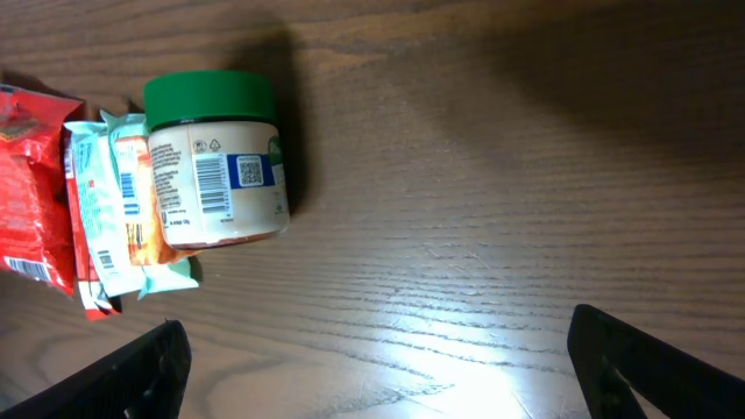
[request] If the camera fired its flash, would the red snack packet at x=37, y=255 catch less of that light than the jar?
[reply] Yes.
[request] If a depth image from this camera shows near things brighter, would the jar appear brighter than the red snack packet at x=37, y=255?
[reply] Yes.
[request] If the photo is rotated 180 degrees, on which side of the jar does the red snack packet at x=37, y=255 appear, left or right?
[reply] Right.
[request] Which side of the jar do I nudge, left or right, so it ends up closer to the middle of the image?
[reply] Left.
